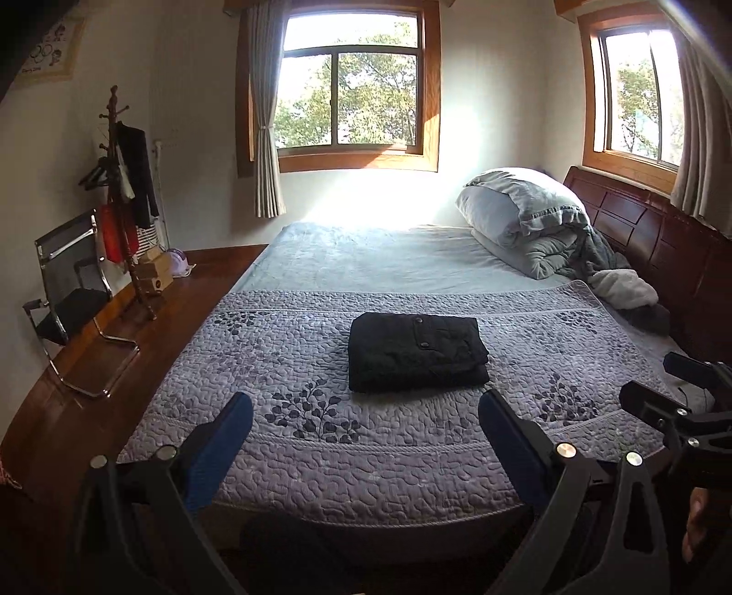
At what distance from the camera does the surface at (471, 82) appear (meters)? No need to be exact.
1.6
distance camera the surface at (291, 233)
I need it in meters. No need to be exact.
1.6
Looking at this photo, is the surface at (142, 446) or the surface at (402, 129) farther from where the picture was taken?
surface at (402, 129)
